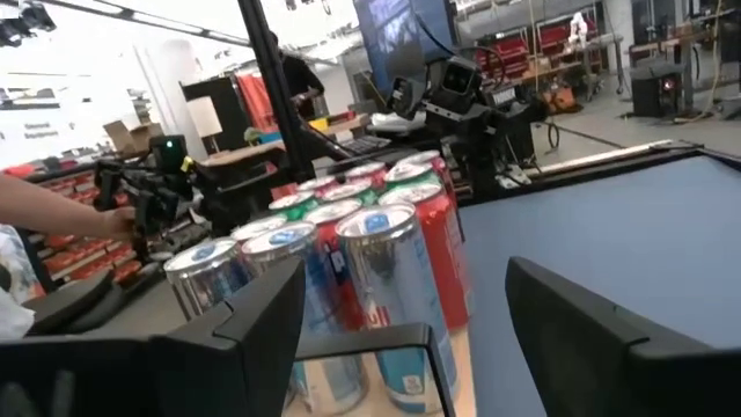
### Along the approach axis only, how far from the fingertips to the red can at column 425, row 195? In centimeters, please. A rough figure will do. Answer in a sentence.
The along-axis distance from the fingertips to the red can at column 425, row 195 works out to 20 cm.

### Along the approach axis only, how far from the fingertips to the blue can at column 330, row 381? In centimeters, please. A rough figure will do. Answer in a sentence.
The along-axis distance from the fingertips to the blue can at column 330, row 381 works out to 9 cm.

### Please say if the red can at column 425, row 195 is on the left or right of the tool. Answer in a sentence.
The red can at column 425, row 195 is positioned to the gripper's right.

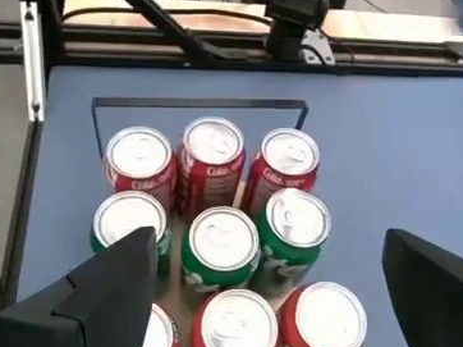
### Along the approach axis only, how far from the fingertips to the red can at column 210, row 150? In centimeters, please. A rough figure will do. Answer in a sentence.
The along-axis distance from the fingertips to the red can at column 210, row 150 works out to 26 cm.

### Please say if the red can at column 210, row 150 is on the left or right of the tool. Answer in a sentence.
The red can at column 210, row 150 is positioned to the gripper's left.

